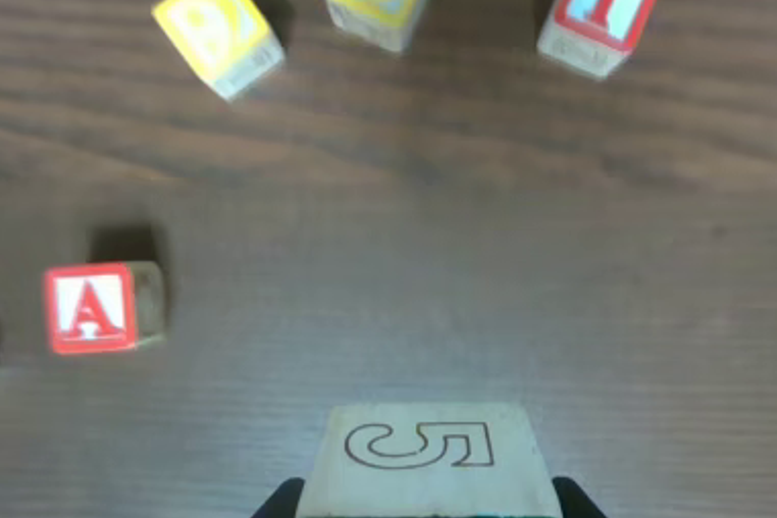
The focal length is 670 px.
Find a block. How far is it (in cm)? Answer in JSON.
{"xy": [590, 35], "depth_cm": 22.9}
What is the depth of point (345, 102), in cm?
25.9
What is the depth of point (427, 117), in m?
0.259
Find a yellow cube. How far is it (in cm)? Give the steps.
Pixel: (211, 17)
Endpoints: (184, 59), (255, 7)
Span in the image = √((255 - 184)² + (59 - 7)²) = 88 px
True span ≈ 3.0 cm
Distance from the camera = focal length × true span / span in the image = 670 × 3.0 / 88 = 22.8 cm
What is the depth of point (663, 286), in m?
0.262
